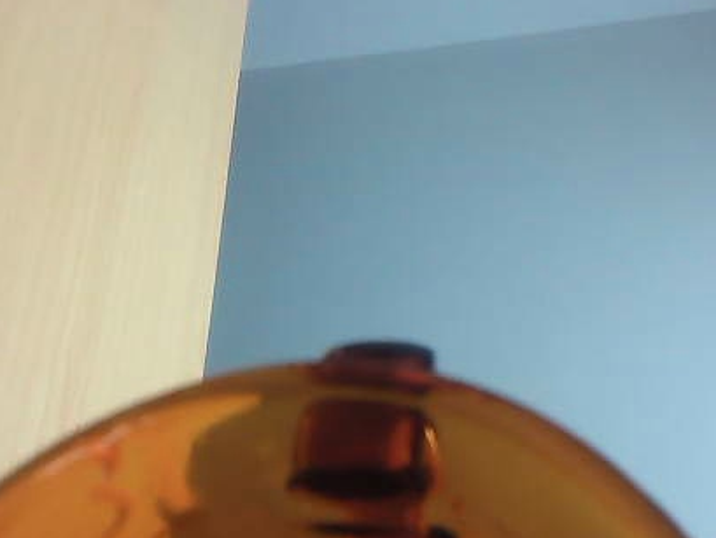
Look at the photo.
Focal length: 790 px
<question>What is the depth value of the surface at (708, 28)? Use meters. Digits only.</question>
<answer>2.355</answer>
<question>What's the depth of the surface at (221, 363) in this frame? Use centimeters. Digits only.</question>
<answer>213.7</answer>
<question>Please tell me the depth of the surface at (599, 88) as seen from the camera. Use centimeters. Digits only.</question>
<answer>234.2</answer>
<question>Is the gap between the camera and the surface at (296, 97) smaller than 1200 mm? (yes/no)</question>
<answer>no</answer>
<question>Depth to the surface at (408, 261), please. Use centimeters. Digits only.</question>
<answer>217.3</answer>
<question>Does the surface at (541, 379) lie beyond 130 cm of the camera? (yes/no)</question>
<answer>yes</answer>
